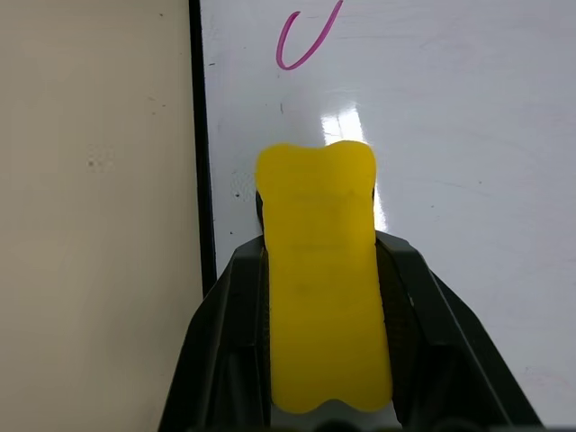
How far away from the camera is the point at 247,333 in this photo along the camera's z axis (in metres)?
0.062

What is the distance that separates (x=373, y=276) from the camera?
81mm

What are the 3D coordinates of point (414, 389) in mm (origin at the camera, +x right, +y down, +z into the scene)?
(24, 32, 65)

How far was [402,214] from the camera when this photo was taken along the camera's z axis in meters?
0.113

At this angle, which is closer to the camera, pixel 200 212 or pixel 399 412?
pixel 399 412

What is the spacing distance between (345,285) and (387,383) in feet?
0.072

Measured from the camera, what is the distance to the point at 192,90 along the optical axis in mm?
133

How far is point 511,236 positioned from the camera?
0.108 m

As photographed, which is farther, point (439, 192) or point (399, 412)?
point (439, 192)

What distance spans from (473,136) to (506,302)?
54 mm

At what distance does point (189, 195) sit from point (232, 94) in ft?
0.130

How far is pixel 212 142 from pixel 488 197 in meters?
0.092

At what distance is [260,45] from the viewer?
130 millimetres

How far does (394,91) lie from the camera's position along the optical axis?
12.4 centimetres

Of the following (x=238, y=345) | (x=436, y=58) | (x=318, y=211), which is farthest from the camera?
(x=436, y=58)

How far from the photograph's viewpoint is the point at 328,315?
3.08 inches

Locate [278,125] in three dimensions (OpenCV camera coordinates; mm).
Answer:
(-2, -31, 122)

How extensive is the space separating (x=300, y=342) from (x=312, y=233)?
0.082 feet

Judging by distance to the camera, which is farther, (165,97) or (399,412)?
(165,97)

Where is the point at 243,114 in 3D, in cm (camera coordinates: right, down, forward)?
(-1.4, -3.5, 12.4)

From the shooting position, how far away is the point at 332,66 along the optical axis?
0.418ft

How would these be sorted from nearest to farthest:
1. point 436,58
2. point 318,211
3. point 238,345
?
point 238,345, point 318,211, point 436,58

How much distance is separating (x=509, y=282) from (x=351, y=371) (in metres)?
0.063
